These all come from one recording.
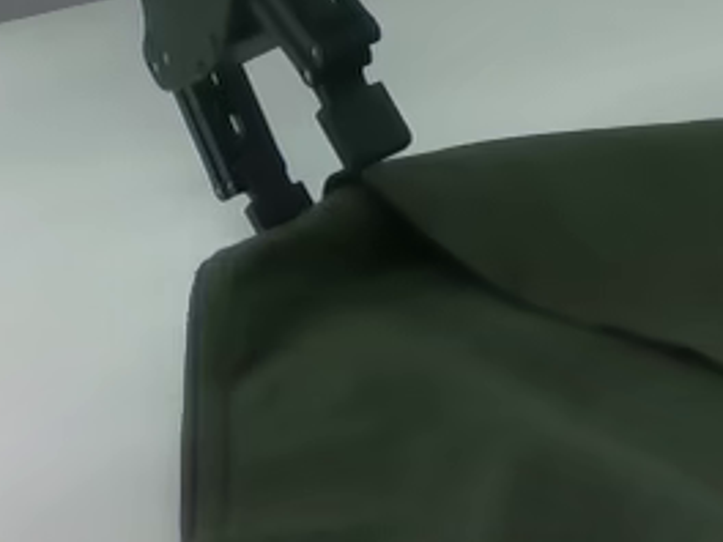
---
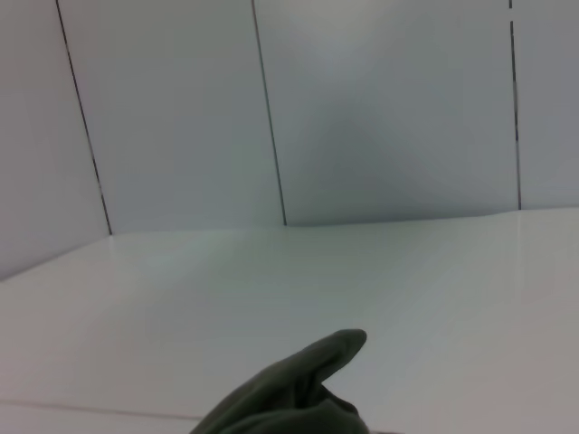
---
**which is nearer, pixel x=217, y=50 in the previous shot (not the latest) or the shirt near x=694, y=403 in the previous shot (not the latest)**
the shirt near x=694, y=403 in the previous shot (not the latest)

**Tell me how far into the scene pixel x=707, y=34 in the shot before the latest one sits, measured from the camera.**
roughly 638 mm

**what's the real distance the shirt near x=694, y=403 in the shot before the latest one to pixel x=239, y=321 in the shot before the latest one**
roughly 131 mm

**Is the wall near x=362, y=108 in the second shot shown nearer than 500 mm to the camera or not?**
no

